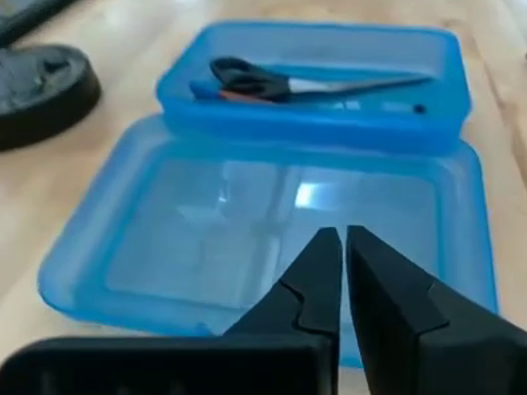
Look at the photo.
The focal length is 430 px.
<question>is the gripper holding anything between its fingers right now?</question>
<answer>no, the gripper's fingers don't have anything between them.</answer>
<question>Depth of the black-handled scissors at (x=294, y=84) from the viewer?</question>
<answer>Maybe 36.6 cm.</answer>
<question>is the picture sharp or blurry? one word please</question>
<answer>blurry</answer>
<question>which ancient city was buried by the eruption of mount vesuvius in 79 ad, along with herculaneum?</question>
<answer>pompeii was buried by that eruption.</answer>
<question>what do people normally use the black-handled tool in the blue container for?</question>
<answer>it's a pair of scissors, normally used for cutting things like paper or tape.</answer>
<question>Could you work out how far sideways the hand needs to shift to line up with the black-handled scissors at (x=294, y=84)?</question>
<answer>Maybe 1.3 cm to the left.</answer>
